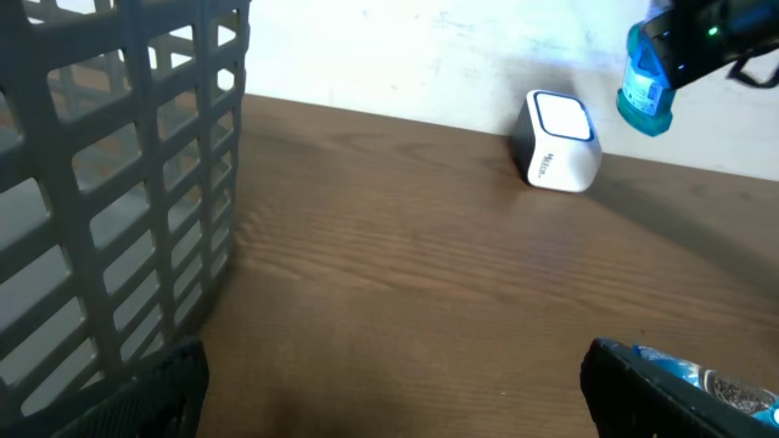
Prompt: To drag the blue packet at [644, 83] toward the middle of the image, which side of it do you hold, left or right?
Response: left

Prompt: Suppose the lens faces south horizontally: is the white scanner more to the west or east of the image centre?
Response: west

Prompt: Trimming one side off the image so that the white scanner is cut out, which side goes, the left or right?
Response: right

